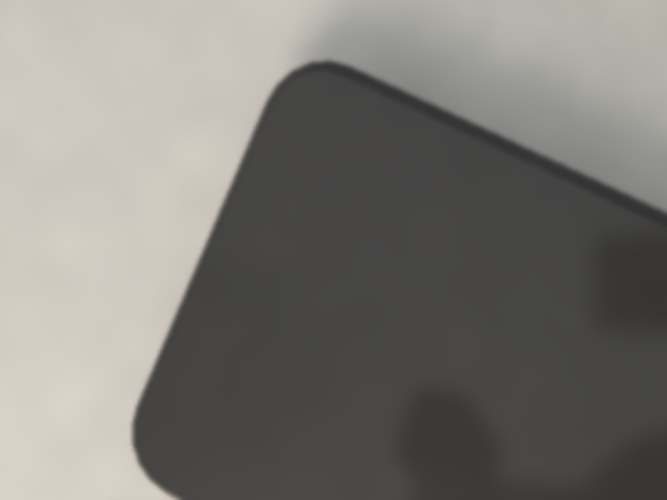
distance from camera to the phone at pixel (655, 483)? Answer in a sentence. It's 12.5 cm away.
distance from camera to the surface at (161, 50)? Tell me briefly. 16.6 cm from the camera.
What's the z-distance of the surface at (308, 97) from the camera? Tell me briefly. Approximately 14.7 cm.
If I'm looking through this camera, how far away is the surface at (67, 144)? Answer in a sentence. I'd say 17.3 cm.
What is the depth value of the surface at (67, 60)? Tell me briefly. Estimated at 17.3 cm.
